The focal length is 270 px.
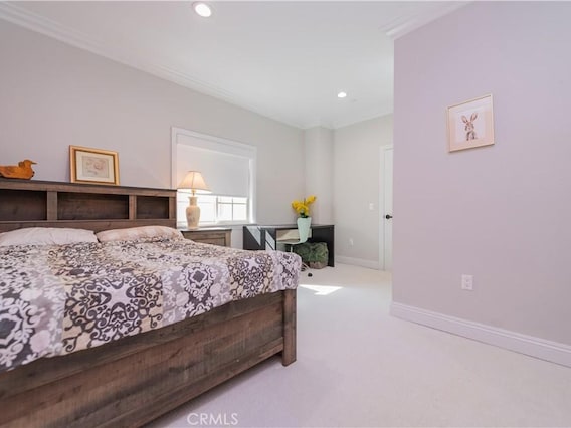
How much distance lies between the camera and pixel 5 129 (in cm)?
235

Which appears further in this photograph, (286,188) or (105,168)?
(286,188)

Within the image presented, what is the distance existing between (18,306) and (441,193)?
8.17 ft

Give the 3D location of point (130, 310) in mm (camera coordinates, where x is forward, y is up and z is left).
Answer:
(1030, -361, 574)

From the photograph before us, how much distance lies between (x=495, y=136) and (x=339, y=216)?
3.15 m

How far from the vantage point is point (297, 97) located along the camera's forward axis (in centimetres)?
388

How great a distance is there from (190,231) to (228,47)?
1951 millimetres

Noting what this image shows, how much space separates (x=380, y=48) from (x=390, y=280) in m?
2.80

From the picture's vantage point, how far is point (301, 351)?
5.96ft

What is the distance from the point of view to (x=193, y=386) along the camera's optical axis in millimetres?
1280

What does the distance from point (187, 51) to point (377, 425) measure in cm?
339

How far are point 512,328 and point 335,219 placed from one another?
332cm

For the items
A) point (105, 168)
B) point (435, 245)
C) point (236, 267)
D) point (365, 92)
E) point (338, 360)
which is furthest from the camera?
point (365, 92)

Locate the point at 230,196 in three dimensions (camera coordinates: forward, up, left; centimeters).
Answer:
(399, 26, 79)

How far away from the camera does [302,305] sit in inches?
106

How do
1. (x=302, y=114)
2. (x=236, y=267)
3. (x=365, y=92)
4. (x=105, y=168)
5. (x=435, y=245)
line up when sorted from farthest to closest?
(x=302, y=114)
(x=365, y=92)
(x=105, y=168)
(x=435, y=245)
(x=236, y=267)

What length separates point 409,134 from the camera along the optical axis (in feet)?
7.68

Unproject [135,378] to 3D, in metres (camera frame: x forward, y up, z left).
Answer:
(1.12, -0.66, 0.60)

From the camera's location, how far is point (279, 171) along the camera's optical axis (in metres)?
4.64

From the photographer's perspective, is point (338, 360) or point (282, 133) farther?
point (282, 133)

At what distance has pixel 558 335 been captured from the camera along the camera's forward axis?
163 cm

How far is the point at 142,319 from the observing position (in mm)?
1065

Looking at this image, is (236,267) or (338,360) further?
(338,360)
